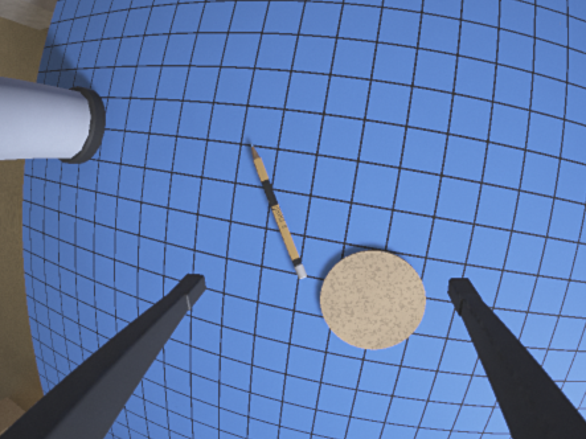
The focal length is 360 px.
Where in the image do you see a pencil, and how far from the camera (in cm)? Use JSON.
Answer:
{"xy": [278, 214], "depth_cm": 31.2}

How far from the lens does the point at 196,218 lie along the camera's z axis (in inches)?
13.48

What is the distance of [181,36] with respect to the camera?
0.327 m

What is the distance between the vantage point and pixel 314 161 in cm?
30.6

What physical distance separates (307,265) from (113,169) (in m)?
0.238

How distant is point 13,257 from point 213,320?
6.462 ft

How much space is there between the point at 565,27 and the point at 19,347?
2.678m

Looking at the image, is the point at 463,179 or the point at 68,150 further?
the point at 68,150

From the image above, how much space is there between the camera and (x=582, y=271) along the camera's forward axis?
0.825ft

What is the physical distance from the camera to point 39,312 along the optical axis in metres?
0.438

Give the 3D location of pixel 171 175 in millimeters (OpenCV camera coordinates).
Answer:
(-122, -43, 345)

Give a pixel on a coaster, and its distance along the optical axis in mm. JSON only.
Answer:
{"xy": [373, 299], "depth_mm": 302}

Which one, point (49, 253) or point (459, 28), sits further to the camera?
point (49, 253)

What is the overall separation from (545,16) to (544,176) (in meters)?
0.153

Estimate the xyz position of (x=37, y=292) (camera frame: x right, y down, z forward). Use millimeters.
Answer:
(-377, 108, 432)

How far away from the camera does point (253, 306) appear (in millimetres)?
337

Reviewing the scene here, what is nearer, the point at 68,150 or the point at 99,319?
the point at 68,150

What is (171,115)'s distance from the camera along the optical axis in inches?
13.32

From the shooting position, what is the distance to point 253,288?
0.335 m
